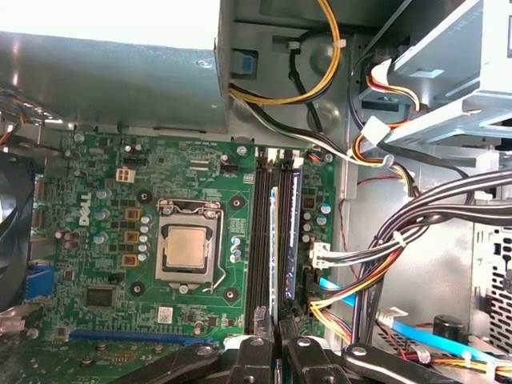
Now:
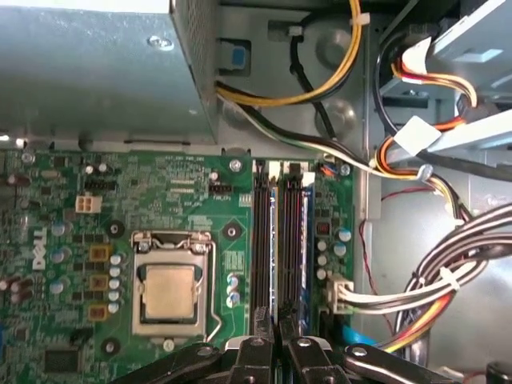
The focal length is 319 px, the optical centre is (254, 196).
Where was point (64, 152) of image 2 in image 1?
[107, 134]
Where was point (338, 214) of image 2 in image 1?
[321, 193]
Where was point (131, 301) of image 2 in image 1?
[155, 253]
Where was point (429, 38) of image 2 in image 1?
[390, 59]
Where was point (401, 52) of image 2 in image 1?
[371, 68]
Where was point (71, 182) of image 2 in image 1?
[111, 157]
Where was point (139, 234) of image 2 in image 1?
[164, 200]
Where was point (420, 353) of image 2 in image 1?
[374, 293]
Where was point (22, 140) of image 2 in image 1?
[72, 123]
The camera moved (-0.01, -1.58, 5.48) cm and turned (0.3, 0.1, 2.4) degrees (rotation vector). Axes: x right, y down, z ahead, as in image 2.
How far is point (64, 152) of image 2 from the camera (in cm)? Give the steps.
Same point in image 1: (107, 134)
Lens distortion: small
With the camera's turn undone = (107, 134) rotated by (-0.3, -0.1, -2.4) degrees = (104, 142)
Shift in x = 104 - 64 = 40 px
Pixels from centre = 104 - 254 = -150 px
Depth = (focal length × move right - pixels from centre × move ahead) / shift = (319 × (-0.01) - (-150) × 5.48) / 40 = (-3.19 - (-822)) / 40 = 818.81 / 40 = 20.5 cm
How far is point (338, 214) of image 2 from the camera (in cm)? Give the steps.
Same point in image 1: (321, 193)
Lens distortion: small
With the camera's turn undone = (321, 193) rotated by (-0.3, -0.1, -2.4) degrees = (320, 192)
Shift in y = 192 - 214 = -22 px
Pixels from centre = 192 - 196 = -4 px
Depth = (focal length × move down - pixels from centre × move ahead) / shift = (319 × (-1.58) - (-4) × 5.48) / (-22) = (-504.02 - (-21.92)) / (-22) = -482.1 / (-22) = 21.9 cm
